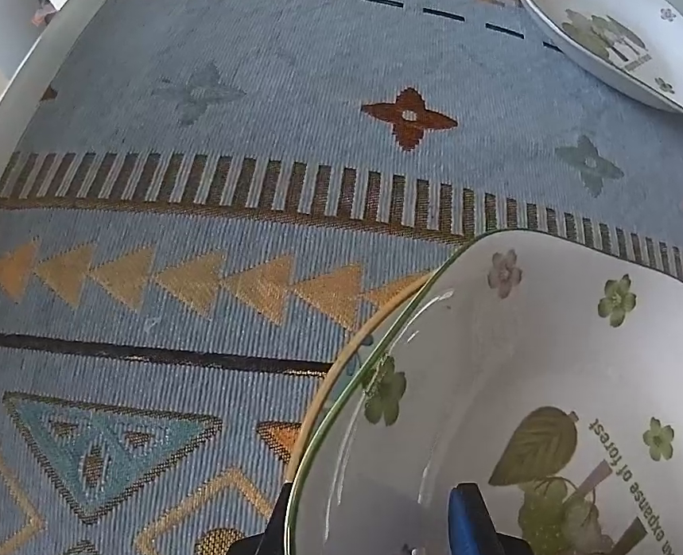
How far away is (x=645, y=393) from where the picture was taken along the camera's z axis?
15.0 centimetres

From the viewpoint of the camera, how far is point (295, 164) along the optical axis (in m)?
0.20

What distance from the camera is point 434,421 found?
0.12 m

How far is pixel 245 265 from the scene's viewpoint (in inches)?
7.03

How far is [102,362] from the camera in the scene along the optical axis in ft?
0.51

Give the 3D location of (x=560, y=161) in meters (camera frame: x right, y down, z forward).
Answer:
(0.109, -0.063, 0.227)

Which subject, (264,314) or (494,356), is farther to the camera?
(264,314)

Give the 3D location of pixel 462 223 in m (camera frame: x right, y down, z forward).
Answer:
(0.050, -0.023, 0.200)

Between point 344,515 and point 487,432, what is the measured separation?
55mm

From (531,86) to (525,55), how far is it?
0.03 m

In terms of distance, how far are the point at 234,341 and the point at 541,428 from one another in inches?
4.20

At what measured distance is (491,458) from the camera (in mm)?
130

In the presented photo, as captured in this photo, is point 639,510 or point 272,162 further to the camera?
point 272,162

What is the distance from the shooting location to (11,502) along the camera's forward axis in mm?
130

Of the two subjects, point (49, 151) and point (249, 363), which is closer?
point (249, 363)

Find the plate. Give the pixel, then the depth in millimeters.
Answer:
[549, 463], 133 millimeters

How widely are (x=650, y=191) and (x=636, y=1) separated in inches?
8.10

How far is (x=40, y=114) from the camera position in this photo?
7.81 inches
